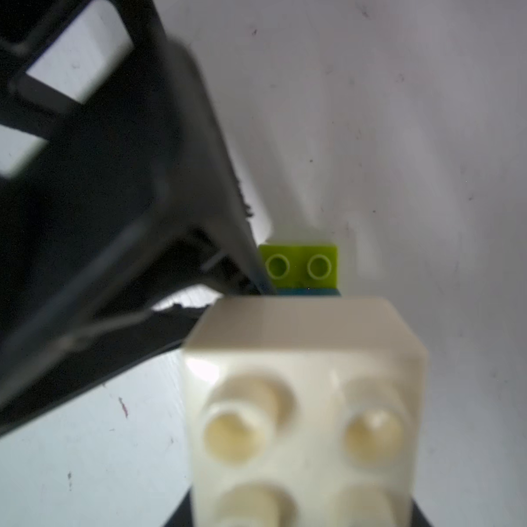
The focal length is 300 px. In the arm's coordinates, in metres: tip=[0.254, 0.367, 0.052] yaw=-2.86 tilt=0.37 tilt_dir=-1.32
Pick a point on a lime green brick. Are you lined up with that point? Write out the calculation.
Lime green brick: pixel (298, 266)
Spot straight below the gripper: (292, 367)
Error right in the image ≈ 0.002 m
Error up in the image ≈ 0.046 m
Image right, in the arm's axes = (cos(yaw), sin(yaw)) = (cos(-2.86), sin(-2.86)) = (-0.961, -0.278)
Image up, in the arm's axes = (-sin(yaw), cos(yaw)) = (0.278, -0.961)
Move = error right · image right + error up · image up = 0.002 · (-0.961, -0.278) + 0.046 · (0.278, -0.961) = (0.011, -0.045) m
Goal = tip + move = (0.254, 0.367) + (0.011, -0.045) = (0.265, 0.322) m
Length of the move = √(0.011² + (-0.045)²) = 0.046 m
Lined up (within 0.02 m)? 0.046 ≥ 0.02, so no
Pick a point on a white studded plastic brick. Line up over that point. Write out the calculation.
White studded plastic brick: pixel (331, 440)
Spot straight below the gripper: (292, 367)
Error right in the image ≈ 0.005 m
Error up in the image ≈ 0.026 m (measured in the arm's xy plane; from this camera angle, the point appears below the landing spot)
Image right, in the arm's axes = (cos(yaw), sin(yaw)) = (cos(-2.86), sin(-2.86)) = (-0.961, -0.278)
Image up, in the arm's axes = (-sin(yaw), cos(yaw)) = (0.278, -0.961)
Move = error right · image right + error up · image up = 0.005 · (-0.961, -0.278) + 0.026 · (0.278, -0.961) = (0.002, -0.026) m
Goal = tip + move = (0.254, 0.367) + (0.002, -0.026) = (0.256, 0.341) m
Length of the move = √(0.002² + (-0.026)²) = 0.026 m
Lined up to begin with (within 0.02 m)? 0.026 ≥ 0.02, so no
